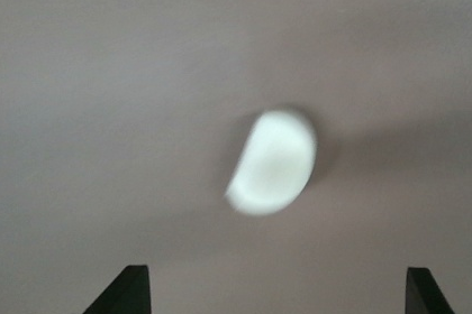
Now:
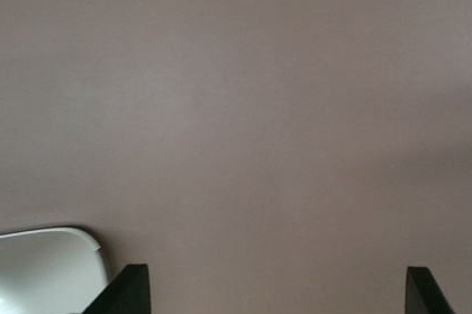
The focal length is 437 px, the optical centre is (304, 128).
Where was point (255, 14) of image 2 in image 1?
out of view
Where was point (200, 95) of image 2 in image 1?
[126, 150]
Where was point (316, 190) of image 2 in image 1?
[343, 297]
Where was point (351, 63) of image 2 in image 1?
[396, 75]
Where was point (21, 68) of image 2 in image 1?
out of view
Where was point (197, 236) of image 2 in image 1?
out of view
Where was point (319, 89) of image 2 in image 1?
[340, 125]
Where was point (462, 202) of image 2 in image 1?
out of view
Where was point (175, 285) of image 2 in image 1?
out of view
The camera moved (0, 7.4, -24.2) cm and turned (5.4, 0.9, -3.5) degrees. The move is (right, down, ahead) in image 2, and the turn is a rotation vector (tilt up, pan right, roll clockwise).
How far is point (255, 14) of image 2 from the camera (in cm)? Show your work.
Same point in image 1: out of view, so can't triangulate
Estimated depth ≈ 52.3 cm
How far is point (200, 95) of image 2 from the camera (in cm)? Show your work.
Same point in image 1: (126, 150)
Lens distortion: small
Corrected for the turn = (126, 150) rotated by (-5.4, -0.9, 3.5) degrees = (114, 181)
Disparity in x = 114 − 200 = -86 px
Pixels from centre = 114 − 304 = -190 px
Depth = (focal length × move right − pixels from centre × move ahead) ÷ disparity = (437 × 0 − (-190) × (-24.2)) ÷ (-86) = (0 − 4598) ÷ (-86) = -4598 ÷ (-86) = 53.5 cm
